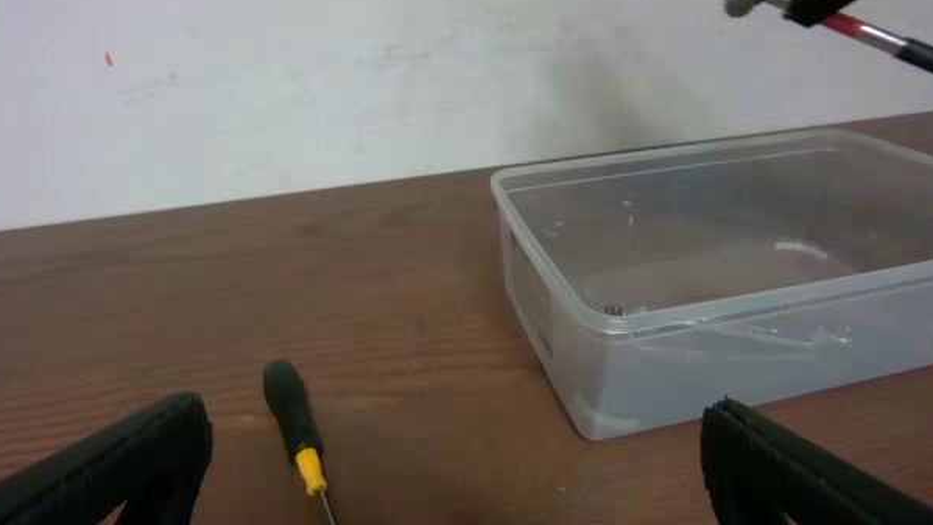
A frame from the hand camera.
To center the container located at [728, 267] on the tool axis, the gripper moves 22.7 centimeters to the right and 12.9 centimeters down.
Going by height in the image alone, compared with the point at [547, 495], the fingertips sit higher.
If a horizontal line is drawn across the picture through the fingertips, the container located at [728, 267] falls above it.
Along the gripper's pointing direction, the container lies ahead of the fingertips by 30.0 centimeters.
